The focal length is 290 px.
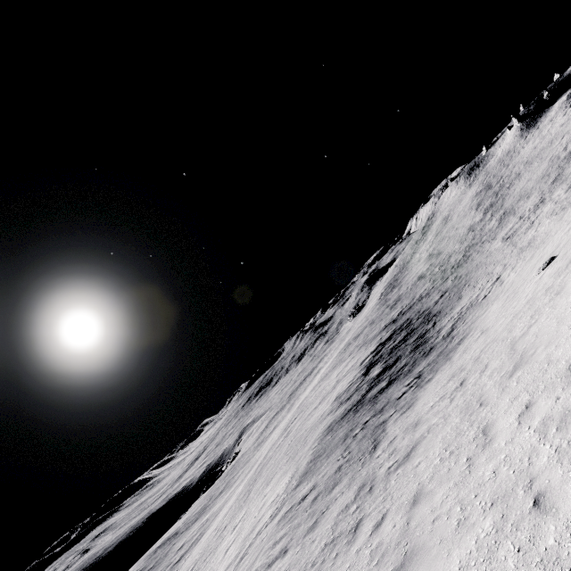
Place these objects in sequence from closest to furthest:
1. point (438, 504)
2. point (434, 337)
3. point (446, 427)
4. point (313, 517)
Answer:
point (438, 504), point (446, 427), point (313, 517), point (434, 337)

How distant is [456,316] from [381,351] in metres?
8.61

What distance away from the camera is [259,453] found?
55.2 m

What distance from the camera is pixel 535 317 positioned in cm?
909

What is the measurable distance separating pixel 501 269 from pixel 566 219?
5570 millimetres

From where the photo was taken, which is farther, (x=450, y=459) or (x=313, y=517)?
(x=313, y=517)

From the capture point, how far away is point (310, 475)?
14352 mm

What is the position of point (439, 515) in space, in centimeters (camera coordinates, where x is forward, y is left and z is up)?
(525, -283, -422)

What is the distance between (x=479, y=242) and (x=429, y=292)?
31.8 feet

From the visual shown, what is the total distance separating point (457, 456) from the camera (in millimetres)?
6410

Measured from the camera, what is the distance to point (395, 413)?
13.1 m

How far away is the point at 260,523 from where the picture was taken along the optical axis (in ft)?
51.5

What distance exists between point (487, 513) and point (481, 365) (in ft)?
22.0

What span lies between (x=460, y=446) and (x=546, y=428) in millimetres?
2377

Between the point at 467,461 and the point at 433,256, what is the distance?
6410cm

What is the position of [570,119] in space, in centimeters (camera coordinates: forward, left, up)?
(4306, -4300, 2510)

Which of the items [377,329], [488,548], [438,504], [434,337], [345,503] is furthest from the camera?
[377,329]

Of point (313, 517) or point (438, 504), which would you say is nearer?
point (438, 504)

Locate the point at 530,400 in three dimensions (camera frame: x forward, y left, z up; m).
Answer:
(5.79, -4.97, -2.32)

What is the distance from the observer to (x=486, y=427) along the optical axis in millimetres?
6418

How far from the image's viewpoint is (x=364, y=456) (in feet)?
37.3

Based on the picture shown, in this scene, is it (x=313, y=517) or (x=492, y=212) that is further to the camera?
(x=492, y=212)

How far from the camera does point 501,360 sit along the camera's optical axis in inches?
341
